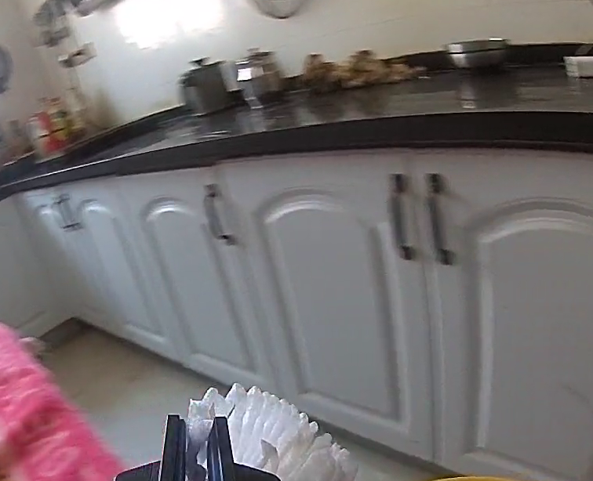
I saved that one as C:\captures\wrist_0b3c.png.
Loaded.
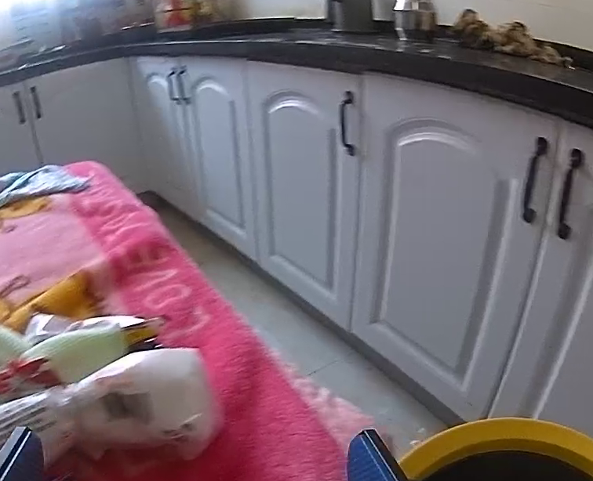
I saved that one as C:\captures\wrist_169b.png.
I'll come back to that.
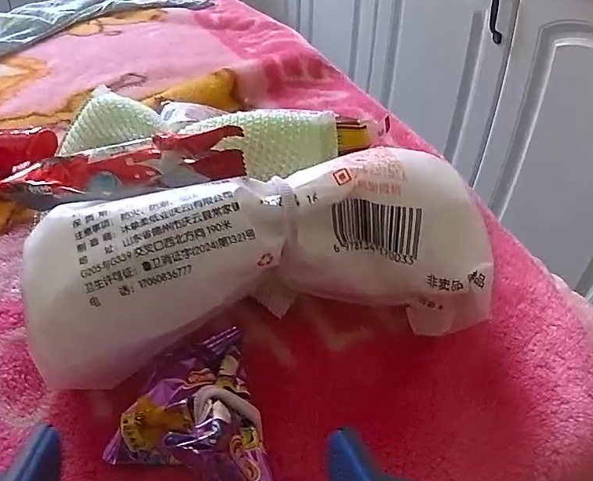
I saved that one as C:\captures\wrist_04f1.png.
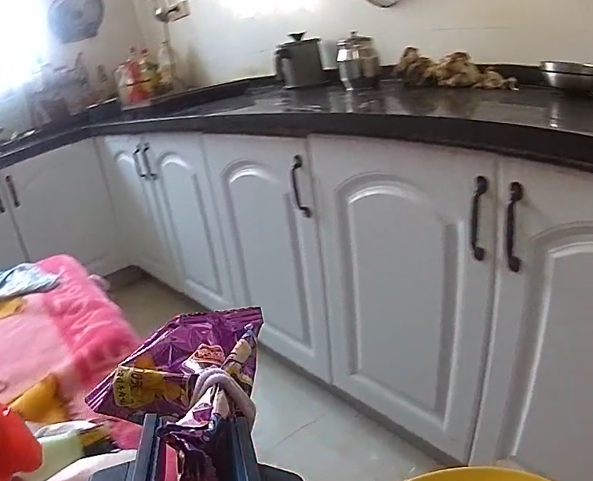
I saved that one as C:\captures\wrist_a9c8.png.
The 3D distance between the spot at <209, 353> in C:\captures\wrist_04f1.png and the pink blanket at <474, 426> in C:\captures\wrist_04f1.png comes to 4 in.
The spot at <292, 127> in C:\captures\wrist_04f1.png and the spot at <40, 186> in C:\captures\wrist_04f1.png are 4 in apart.
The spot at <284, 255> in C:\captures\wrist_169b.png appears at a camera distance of 51 in.
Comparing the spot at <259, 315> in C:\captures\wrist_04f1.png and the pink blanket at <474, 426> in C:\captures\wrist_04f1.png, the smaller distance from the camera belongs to the pink blanket at <474, 426> in C:\captures\wrist_04f1.png.
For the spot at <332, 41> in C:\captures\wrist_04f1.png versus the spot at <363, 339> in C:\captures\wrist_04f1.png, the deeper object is the spot at <332, 41> in C:\captures\wrist_04f1.png.
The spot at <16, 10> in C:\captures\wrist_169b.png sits 70 in from the camera.
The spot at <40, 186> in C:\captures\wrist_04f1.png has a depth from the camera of 7 in.
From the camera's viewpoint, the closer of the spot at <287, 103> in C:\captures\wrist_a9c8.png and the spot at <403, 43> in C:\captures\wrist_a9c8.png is the spot at <287, 103> in C:\captures\wrist_a9c8.png.
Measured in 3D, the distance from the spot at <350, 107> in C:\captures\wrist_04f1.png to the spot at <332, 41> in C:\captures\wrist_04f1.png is 41 in.
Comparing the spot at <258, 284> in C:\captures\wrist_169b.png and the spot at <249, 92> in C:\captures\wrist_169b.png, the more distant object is the spot at <258, 284> in C:\captures\wrist_169b.png.
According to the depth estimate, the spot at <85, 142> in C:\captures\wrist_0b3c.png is 56 in from the camera.
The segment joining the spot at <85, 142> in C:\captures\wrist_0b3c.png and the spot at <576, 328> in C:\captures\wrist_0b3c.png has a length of 55 in.
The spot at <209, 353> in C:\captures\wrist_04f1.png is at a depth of 6 in.
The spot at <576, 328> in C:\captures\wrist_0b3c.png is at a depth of 22 in.
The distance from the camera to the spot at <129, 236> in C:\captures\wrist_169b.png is 20 in.
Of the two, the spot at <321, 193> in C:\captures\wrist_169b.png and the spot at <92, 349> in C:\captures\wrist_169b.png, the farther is the spot at <321, 193> in C:\captures\wrist_169b.png.
